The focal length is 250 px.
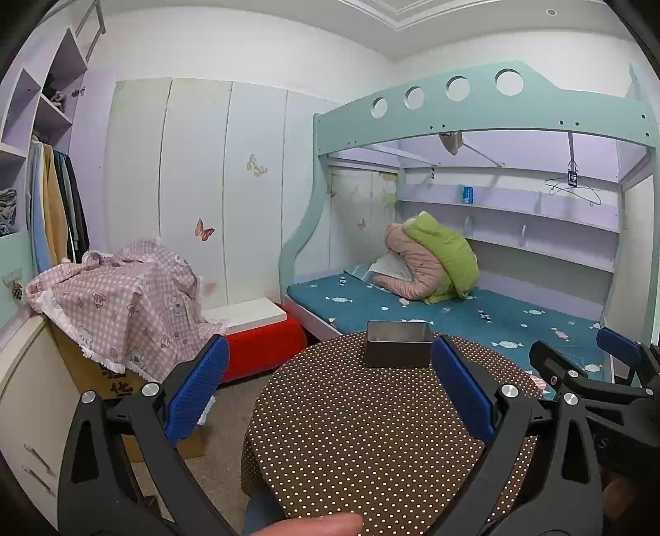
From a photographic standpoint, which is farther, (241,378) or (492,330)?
(241,378)

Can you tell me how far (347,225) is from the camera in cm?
198.9

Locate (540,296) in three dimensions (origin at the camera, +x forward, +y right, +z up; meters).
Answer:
(1.306, 1.468, -0.215)

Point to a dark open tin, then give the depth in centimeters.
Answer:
[398,344], 48.7 centimeters

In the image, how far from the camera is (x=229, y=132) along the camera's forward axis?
131.1 cm

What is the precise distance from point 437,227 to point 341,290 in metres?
0.788

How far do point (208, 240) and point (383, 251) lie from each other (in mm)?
1494

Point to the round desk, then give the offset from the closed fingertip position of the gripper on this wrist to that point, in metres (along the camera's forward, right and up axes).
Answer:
[371,432], offset (0.204, 0.065, -0.231)

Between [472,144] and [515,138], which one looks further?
[515,138]

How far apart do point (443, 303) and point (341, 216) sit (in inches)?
39.15

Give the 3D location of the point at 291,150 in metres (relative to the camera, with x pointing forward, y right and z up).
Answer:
(1.578, -0.263, 0.777)

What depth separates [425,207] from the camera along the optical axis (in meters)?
2.016

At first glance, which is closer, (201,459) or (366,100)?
(201,459)

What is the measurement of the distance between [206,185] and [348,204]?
1.081m

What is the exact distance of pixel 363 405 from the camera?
0.398 metres

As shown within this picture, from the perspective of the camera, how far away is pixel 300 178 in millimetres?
1669

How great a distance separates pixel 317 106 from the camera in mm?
1598

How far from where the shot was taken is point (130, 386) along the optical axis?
0.609 metres

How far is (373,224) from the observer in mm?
2141
